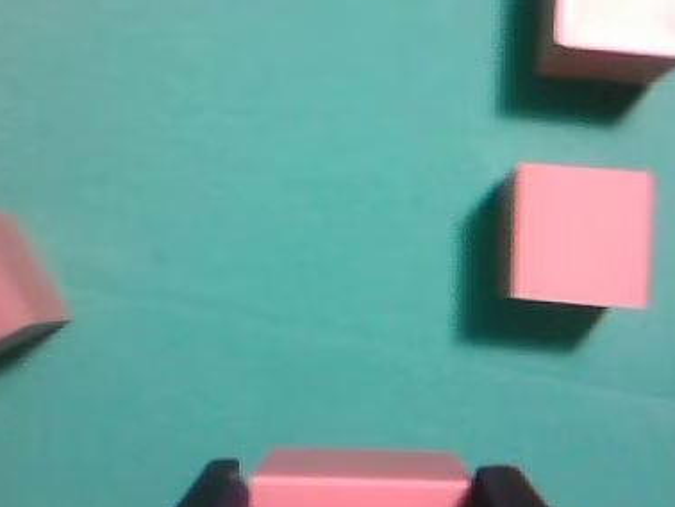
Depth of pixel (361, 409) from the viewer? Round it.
0.23 m
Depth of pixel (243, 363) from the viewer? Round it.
0.24 m
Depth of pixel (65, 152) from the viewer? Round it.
0.24 m
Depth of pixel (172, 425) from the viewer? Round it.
0.24 m
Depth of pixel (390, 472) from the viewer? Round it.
0.12 m
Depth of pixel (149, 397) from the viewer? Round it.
0.24 m
